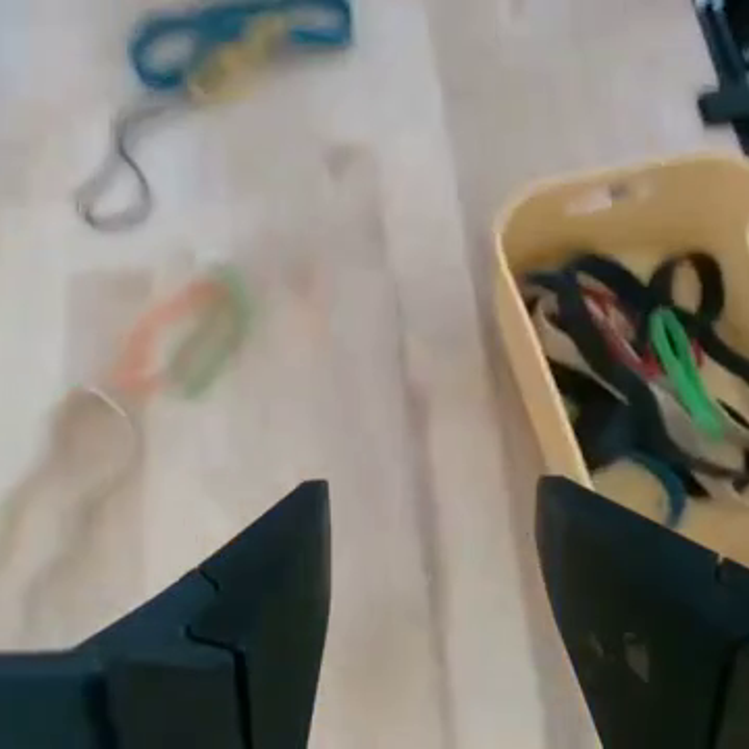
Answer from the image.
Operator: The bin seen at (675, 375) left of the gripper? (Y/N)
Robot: N
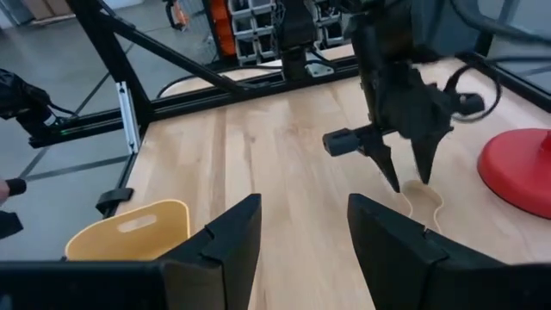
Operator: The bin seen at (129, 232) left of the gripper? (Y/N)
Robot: Y
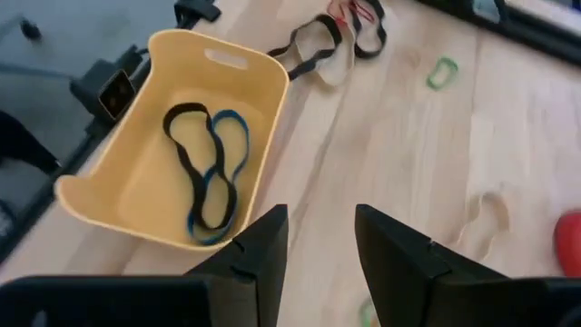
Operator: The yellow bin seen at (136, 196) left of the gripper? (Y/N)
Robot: Y
